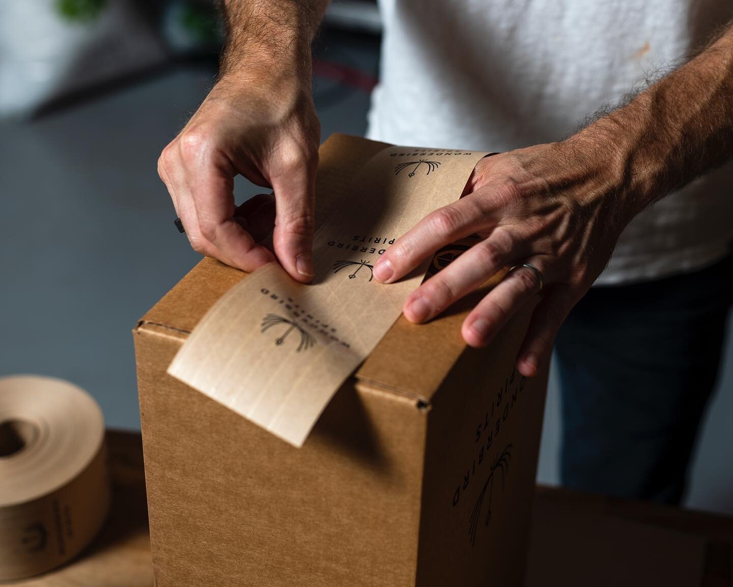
Determine whether the kraft paper tape at (331, 313) is narrower than 9 centimetres.

yes

Distance of the kraft paper tape at (331, 313) from the lens? Answer in centimetres.

63.3

